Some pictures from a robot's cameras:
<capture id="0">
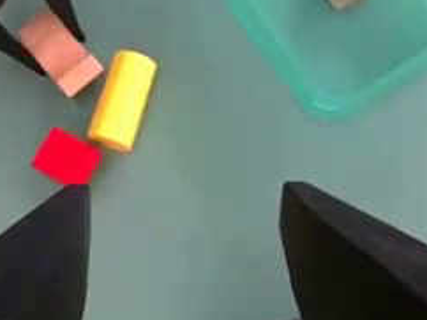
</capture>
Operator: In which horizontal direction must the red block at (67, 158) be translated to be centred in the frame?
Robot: right
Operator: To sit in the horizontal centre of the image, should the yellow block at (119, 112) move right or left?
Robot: right
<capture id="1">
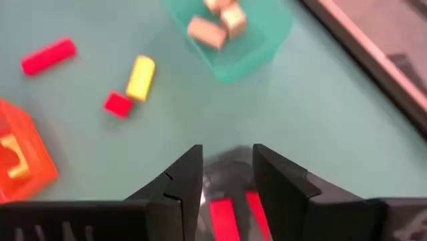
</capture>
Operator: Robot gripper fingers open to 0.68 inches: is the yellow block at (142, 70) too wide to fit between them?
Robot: Yes
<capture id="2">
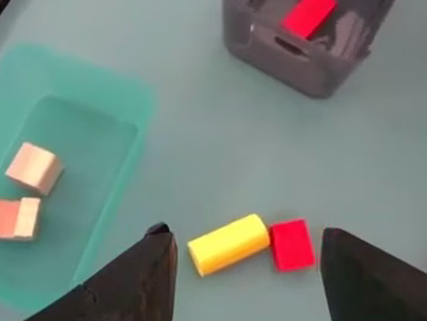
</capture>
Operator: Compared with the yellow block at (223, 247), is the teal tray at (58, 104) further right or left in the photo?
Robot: left
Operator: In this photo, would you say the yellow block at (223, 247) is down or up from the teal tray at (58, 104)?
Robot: down
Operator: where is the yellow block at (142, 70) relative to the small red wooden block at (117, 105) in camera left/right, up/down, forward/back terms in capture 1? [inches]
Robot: 1.5 right, 2.0 up, 0.1 forward
